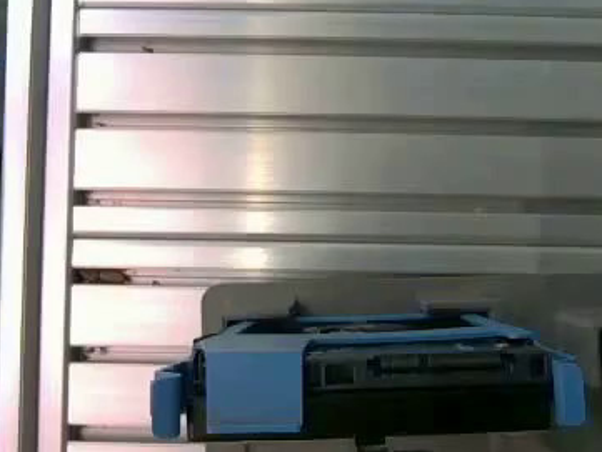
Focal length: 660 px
Please tell me the depth of pixel (297, 296) as seen from the camera. [inches] Just the number.
13.0
Judging from the image, how far is pixel (314, 60) from pixel (204, 105) in inches? Just the number.
2.4
What's the distance from my viewpoint to pixel (442, 447) in inches? Just the number.
12.6
